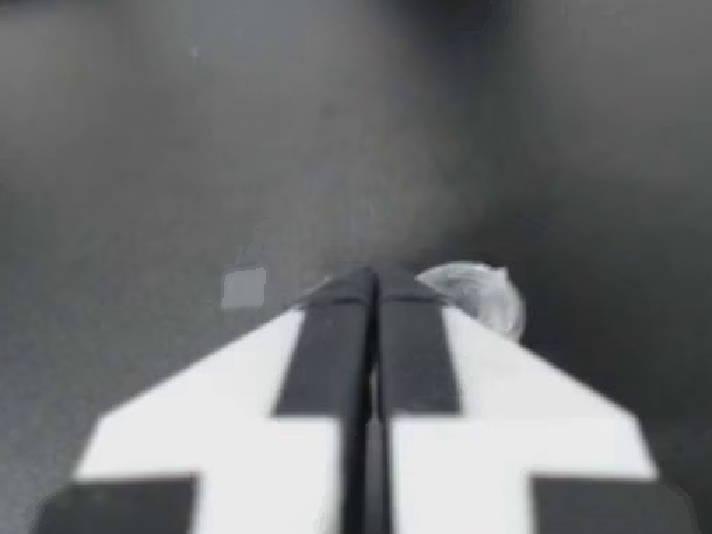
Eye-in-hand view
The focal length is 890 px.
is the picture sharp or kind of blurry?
it's pretty blurry, with little fine detail visible.

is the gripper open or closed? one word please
closed

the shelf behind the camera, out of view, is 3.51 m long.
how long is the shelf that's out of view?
3.51 m

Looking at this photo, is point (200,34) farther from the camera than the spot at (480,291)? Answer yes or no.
yes

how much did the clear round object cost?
can't tell from the photo

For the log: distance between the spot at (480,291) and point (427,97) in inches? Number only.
5.6

